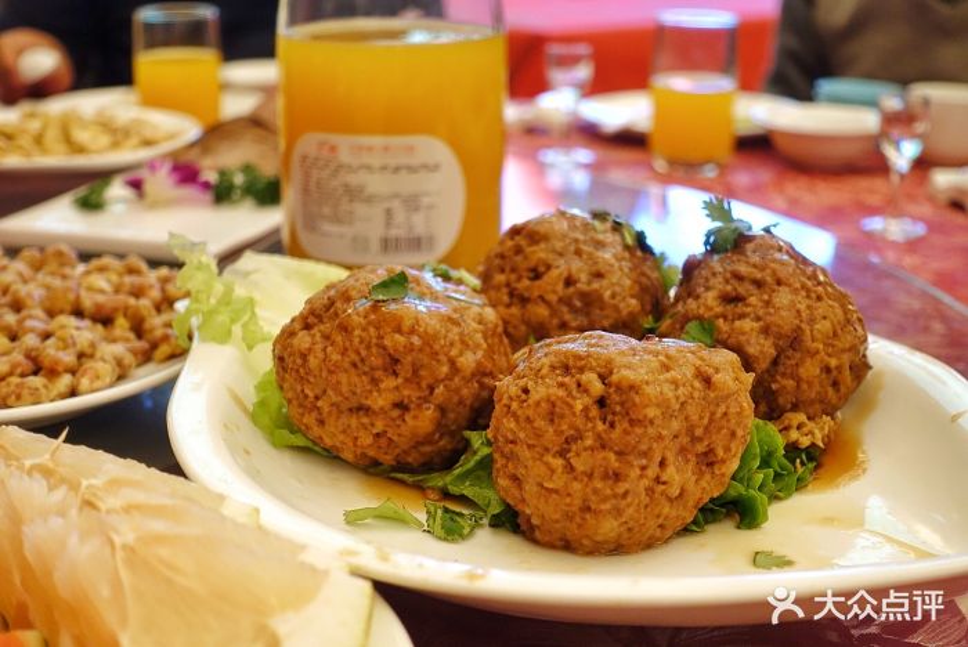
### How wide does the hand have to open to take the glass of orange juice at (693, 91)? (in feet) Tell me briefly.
About 0.2 feet.

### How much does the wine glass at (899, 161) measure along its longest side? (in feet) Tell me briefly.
I'd put the wine glass at (899, 161) at 0.3 feet.

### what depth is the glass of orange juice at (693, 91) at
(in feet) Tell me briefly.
I'd say 4.2 feet.

